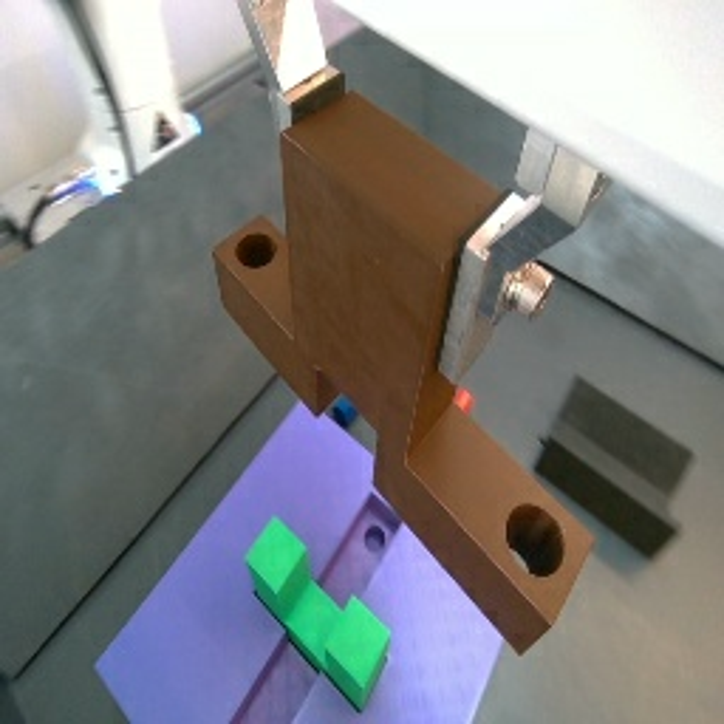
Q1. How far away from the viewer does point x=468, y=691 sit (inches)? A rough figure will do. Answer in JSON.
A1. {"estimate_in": 12}

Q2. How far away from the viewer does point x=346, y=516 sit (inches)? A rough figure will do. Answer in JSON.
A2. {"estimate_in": 15}

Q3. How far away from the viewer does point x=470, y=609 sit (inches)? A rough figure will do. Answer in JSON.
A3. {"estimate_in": 13}

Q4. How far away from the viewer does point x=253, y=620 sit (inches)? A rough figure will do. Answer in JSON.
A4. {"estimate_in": 13}

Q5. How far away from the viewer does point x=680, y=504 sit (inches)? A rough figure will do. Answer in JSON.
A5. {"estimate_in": 17}

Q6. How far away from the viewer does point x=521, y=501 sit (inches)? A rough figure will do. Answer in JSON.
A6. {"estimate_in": 7}

